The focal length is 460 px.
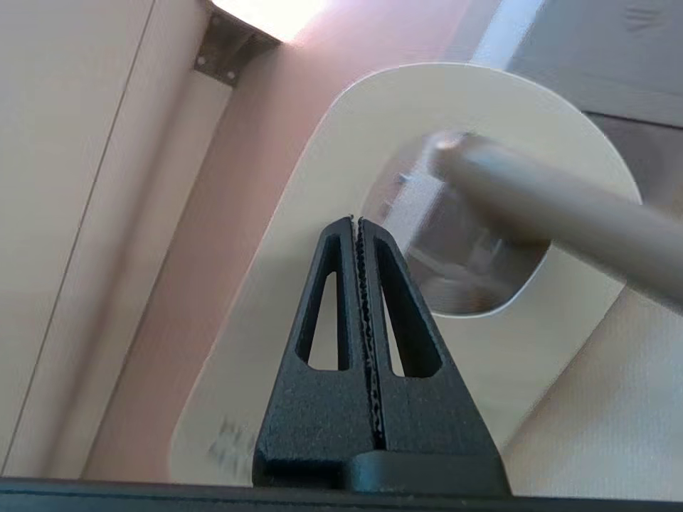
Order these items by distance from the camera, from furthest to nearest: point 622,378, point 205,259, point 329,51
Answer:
point 205,259 → point 329,51 → point 622,378

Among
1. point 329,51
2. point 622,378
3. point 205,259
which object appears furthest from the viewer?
point 205,259

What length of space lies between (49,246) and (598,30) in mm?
450

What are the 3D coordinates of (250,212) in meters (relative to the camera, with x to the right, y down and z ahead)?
(-0.079, -0.037, 0.388)

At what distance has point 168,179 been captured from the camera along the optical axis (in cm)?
46.4

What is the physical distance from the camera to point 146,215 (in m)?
0.466

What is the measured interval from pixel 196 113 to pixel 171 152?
0.047m

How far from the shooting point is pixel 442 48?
24.5cm

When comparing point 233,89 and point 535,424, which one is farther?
point 233,89

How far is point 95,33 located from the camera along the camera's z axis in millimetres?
341

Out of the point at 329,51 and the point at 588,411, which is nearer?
the point at 588,411

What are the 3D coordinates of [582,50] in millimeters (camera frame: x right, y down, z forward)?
(86, -74, 168)

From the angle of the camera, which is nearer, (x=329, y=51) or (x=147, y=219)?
(x=329, y=51)

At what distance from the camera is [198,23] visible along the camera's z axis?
37.5 cm

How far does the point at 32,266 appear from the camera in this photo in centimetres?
41.6

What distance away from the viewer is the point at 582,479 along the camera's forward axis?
15.5 cm

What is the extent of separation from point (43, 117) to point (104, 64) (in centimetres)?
6.6

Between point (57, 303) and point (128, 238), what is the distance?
0.100 metres

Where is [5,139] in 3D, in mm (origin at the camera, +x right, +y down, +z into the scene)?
(-270, -94, 346)

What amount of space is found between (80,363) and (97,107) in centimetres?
29.4

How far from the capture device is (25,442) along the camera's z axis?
0.499m

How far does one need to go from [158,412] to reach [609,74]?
1.552ft

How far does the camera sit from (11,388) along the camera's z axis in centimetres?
46.2
